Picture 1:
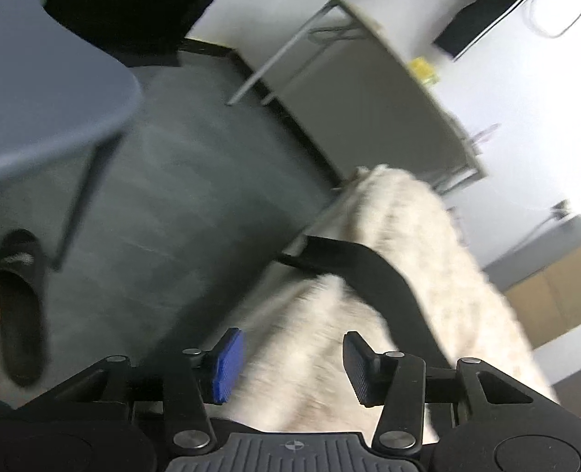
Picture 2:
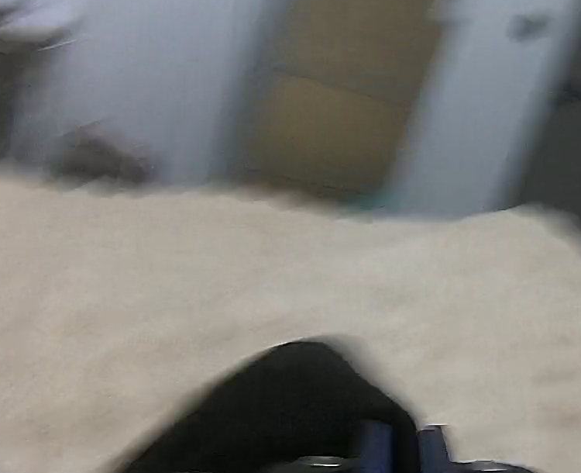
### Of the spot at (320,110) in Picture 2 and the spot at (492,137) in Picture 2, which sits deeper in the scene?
The spot at (492,137) in Picture 2.

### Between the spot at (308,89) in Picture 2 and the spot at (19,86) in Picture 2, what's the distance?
31.4 inches.

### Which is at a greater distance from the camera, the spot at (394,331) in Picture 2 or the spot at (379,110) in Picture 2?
The spot at (379,110) in Picture 2.

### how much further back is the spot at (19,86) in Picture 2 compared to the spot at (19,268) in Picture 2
35.6 inches.

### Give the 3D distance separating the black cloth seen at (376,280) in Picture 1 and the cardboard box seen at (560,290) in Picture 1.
53.1 inches.

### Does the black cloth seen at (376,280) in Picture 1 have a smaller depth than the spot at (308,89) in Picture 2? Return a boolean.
True

